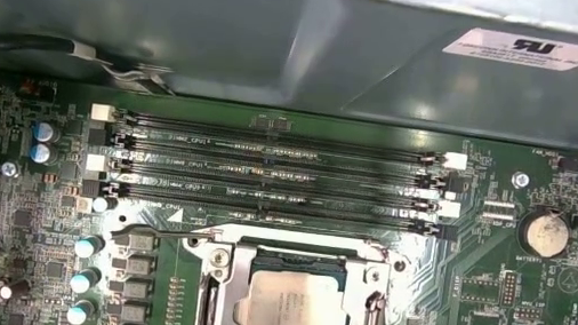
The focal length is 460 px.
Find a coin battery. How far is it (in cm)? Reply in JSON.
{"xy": [543, 234], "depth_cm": 20.6}
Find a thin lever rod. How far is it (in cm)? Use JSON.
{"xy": [160, 236], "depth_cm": 20.0}
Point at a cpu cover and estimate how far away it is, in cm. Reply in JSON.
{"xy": [214, 293], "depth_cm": 19.8}
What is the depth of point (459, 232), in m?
0.210
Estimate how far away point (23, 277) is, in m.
0.197
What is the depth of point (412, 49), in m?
0.105
